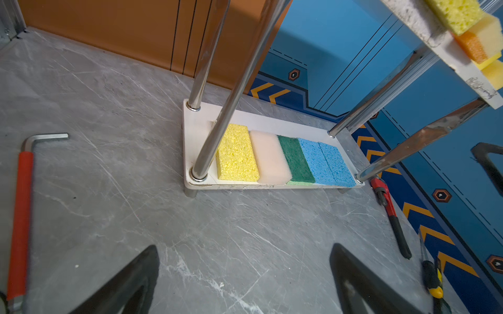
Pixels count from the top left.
lateral gap from the jaws to the blue sponge located at (344,180):
9.8 inches to the right
left or right from the fingertips to the pale-yellow sponge located at (236,165):
left
jaw tips to the pale-yellow sponge located at (236,165) forward along the approach axis:
8.2 inches
end effector approach offset of the blue sponge located at (344,180):
12.0 inches
